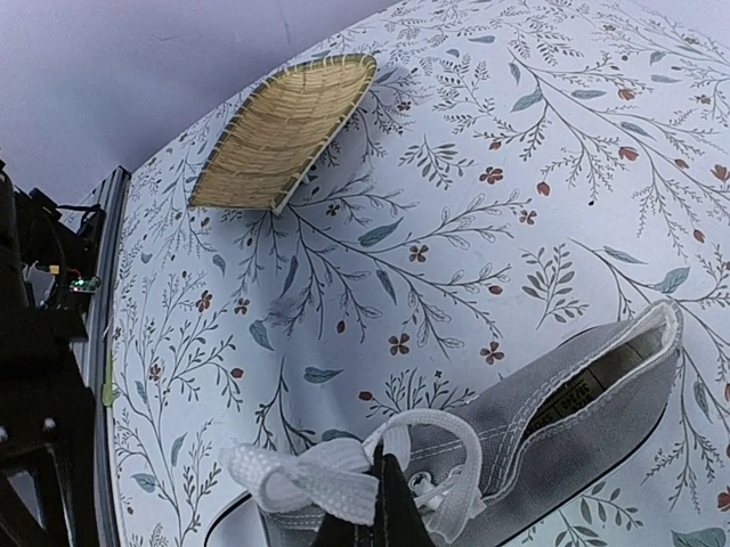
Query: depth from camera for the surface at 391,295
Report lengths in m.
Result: 0.244 m
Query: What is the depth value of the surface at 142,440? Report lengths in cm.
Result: 26.0 cm
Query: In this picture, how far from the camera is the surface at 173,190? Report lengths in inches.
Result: 17.1 in
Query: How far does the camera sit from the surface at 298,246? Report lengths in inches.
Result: 11.7 in
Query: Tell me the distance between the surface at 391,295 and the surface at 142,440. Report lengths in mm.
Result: 235 mm
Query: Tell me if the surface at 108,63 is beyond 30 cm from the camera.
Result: Yep
